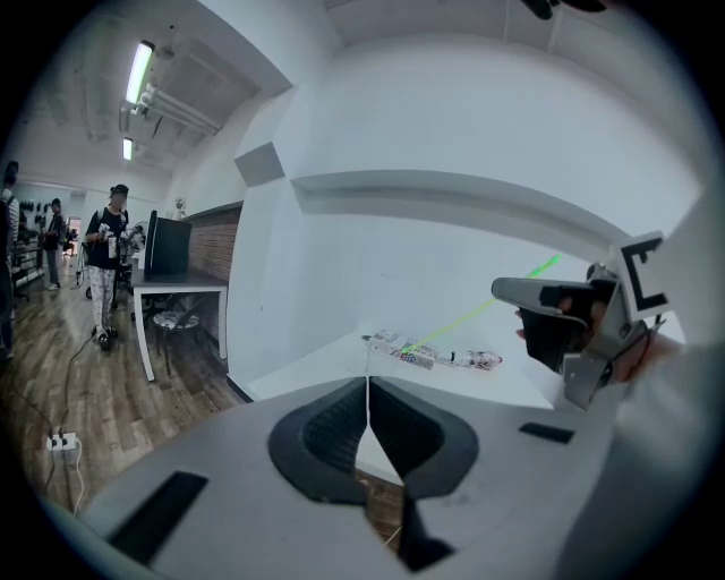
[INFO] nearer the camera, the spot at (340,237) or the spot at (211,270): spot at (340,237)
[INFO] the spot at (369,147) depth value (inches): 25
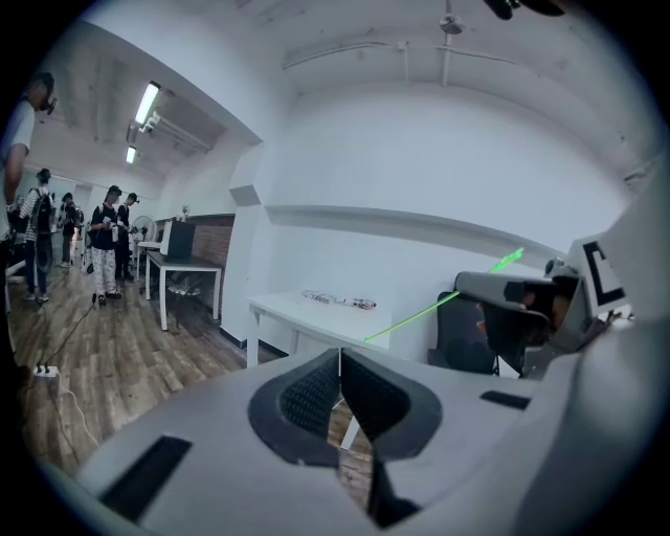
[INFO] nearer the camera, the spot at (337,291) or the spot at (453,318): spot at (453,318)
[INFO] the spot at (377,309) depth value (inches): 46
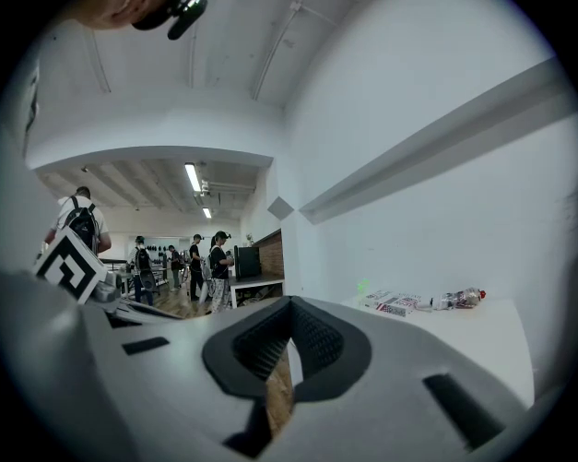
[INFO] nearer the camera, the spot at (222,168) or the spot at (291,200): spot at (291,200)
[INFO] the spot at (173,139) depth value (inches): 40
